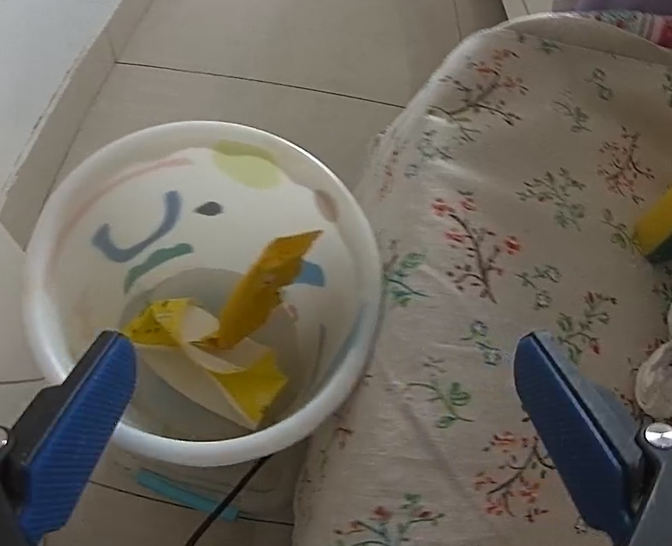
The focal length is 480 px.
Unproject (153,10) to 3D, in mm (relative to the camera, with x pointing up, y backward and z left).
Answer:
(462, -721, 331)

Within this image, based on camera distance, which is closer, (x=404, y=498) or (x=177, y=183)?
(x=404, y=498)

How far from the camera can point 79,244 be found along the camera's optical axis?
0.849 feet

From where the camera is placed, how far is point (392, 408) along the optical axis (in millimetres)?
207

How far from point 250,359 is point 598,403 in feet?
0.968

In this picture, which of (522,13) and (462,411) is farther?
(522,13)

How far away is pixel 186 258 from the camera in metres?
0.387

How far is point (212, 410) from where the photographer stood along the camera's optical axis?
1.204ft

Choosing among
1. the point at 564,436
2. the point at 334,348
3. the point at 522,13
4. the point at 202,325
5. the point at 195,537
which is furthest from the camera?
the point at 522,13

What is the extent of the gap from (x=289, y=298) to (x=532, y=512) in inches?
9.39

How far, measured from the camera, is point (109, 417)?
92 mm

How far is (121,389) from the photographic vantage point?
99 mm

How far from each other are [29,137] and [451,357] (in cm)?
54.5

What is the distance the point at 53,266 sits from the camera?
0.747 feet

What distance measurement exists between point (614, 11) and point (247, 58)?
58.9cm

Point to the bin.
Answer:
(204, 300)

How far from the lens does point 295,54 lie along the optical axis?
2.383 feet

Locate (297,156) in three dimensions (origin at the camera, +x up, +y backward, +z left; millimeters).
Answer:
(66, -269, 22)
